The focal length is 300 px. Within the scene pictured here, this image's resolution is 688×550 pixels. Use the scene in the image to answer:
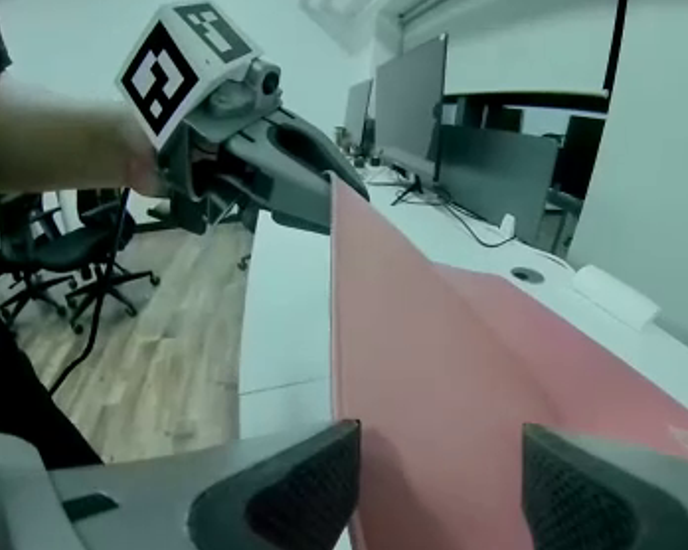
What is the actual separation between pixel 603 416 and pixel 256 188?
0.31 metres

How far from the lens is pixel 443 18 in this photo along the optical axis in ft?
4.24

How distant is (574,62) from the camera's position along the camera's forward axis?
602 mm

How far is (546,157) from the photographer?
1.613 feet

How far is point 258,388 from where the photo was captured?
0.31 meters

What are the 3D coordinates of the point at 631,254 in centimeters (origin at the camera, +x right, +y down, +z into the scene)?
(70.6, -5.7, 51.6)

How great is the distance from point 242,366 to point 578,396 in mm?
338

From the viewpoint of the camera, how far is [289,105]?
260.6cm

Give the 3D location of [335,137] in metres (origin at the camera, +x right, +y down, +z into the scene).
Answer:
(-0.099, -0.988, 2.103)

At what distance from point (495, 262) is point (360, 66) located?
2292 mm

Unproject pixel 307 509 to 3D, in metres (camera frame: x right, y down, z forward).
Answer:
(-0.013, 0.060, 0.068)

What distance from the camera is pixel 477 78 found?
3.570 ft

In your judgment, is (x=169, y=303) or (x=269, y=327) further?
(x=169, y=303)

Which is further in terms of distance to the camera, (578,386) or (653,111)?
(653,111)

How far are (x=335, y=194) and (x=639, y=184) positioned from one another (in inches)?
30.37

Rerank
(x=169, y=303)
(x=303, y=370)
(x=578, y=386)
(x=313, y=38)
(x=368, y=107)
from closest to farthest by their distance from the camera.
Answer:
(x=578, y=386) → (x=303, y=370) → (x=368, y=107) → (x=169, y=303) → (x=313, y=38)

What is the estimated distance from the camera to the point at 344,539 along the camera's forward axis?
0.569 ft

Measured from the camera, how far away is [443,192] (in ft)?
3.10

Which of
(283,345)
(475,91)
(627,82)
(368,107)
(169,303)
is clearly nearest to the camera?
(283,345)

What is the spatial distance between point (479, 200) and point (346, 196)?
0.67 metres

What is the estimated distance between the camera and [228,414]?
3.727 ft

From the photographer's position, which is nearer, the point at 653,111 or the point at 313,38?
the point at 653,111

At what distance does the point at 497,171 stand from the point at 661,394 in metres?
0.63
